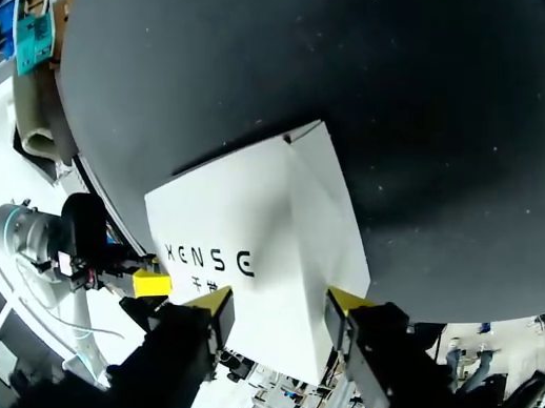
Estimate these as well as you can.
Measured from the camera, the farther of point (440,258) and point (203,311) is point (440,258).
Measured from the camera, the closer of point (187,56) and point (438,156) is point (438,156).
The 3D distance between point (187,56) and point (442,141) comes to 17.8 centimetres.
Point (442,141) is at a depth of 8.5 centimetres.
